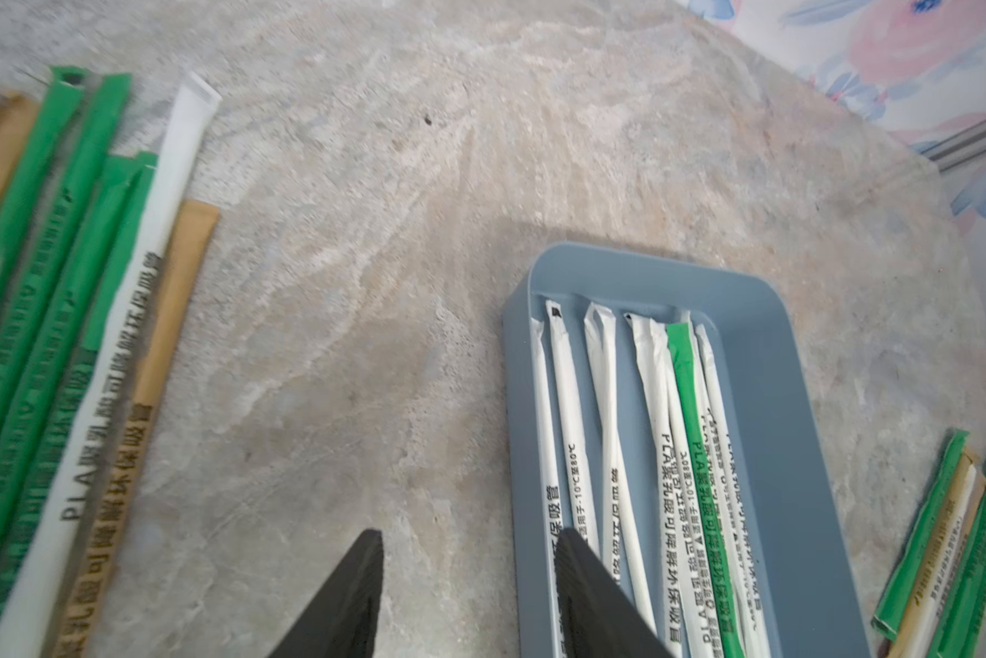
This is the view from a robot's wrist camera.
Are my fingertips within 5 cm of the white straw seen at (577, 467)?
nope
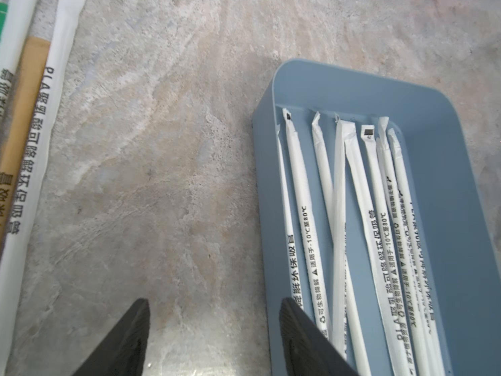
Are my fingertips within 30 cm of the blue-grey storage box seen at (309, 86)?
yep
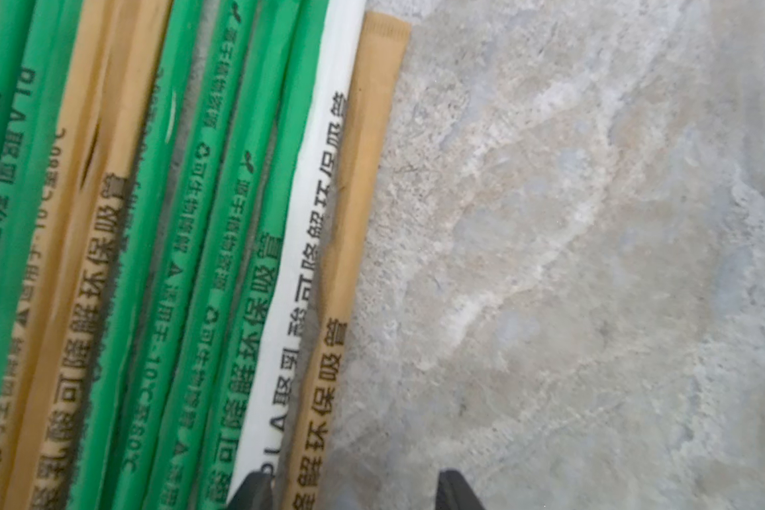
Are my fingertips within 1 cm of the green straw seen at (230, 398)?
nope
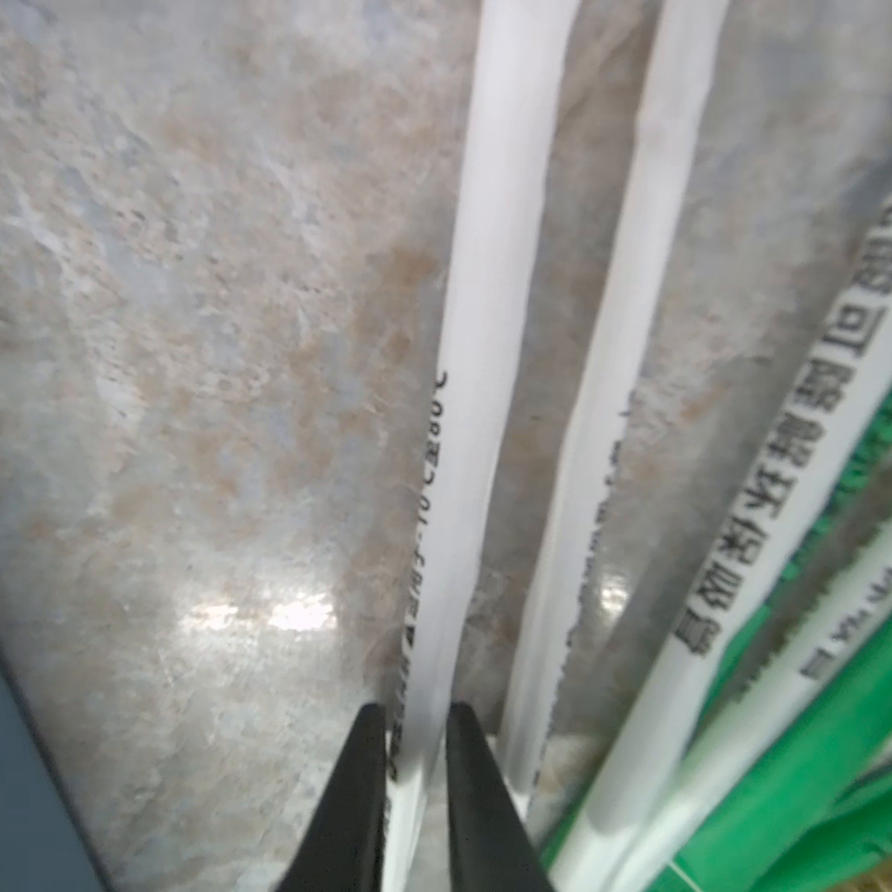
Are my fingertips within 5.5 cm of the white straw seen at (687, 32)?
nope
